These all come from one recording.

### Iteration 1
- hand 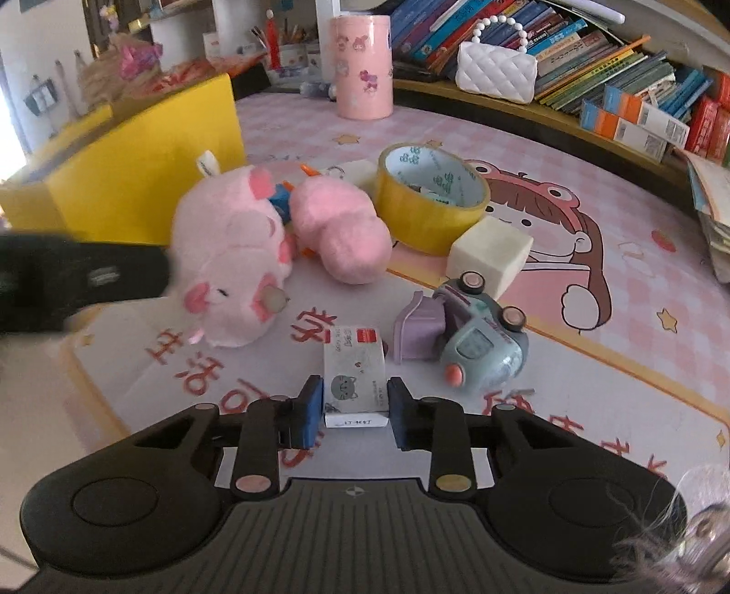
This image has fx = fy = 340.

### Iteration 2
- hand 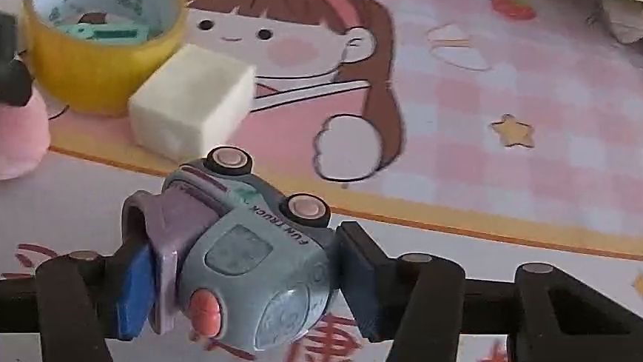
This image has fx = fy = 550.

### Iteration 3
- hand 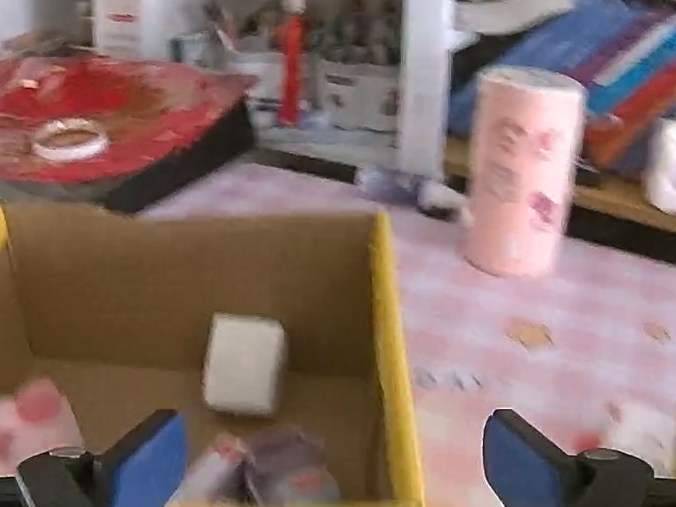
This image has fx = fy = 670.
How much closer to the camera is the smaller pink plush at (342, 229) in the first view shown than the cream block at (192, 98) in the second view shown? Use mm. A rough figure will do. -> 55 millimetres
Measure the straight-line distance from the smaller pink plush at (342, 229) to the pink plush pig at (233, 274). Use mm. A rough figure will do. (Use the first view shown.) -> 69 millimetres
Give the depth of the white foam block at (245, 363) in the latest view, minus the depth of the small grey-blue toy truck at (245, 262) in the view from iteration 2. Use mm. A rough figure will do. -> 259 millimetres
